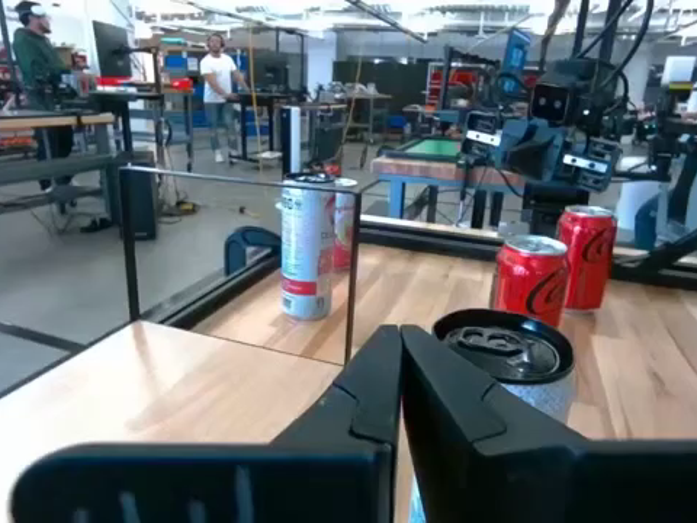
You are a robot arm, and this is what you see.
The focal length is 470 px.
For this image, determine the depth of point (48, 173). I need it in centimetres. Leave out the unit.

343

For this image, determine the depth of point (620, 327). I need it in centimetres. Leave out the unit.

54

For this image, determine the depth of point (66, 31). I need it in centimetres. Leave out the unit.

440

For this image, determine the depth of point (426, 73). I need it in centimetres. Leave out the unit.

453

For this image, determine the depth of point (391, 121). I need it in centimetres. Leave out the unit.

472

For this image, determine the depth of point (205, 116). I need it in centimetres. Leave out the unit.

497

